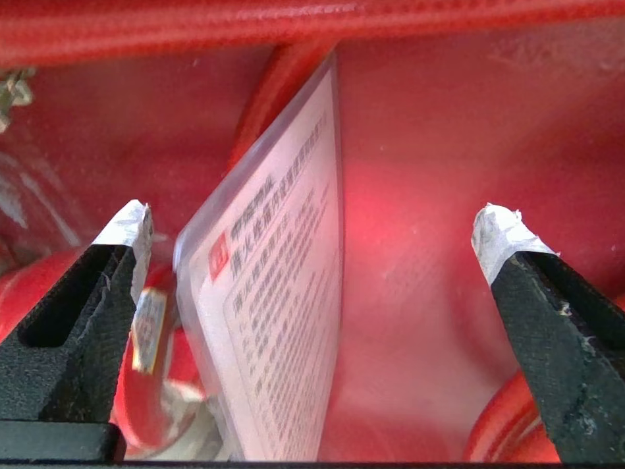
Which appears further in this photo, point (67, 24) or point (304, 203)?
point (304, 203)

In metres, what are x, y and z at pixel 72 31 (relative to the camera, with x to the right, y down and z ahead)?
(-0.071, -0.060, 0.120)

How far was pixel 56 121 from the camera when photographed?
0.235m

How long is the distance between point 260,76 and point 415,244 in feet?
0.412

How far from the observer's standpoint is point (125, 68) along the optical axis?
0.210 m

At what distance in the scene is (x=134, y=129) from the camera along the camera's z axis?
0.229m

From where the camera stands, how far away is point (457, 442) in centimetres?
34.4

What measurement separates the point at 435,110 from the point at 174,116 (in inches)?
5.17

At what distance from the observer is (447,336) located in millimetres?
283

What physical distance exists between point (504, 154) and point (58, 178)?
0.259 meters

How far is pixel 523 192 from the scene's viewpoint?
217 mm

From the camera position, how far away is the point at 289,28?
11.9 centimetres

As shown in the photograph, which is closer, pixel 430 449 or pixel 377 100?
pixel 377 100

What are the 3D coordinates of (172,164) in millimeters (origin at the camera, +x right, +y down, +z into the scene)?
(-80, -40, 238)

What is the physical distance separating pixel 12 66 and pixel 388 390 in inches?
12.02

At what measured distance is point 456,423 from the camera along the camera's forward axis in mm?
331

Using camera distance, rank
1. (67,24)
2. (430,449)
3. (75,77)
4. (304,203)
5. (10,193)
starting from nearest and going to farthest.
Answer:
1. (67,24)
2. (304,203)
3. (75,77)
4. (10,193)
5. (430,449)

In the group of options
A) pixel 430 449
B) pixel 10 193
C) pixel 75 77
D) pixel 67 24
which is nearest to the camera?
pixel 67 24

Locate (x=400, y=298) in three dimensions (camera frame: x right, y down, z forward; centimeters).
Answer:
(5.5, 4.0, 27.3)

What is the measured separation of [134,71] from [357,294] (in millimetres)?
184

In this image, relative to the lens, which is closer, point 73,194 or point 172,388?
point 172,388

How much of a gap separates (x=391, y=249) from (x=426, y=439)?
19.1 cm

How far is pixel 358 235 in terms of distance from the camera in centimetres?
25.2
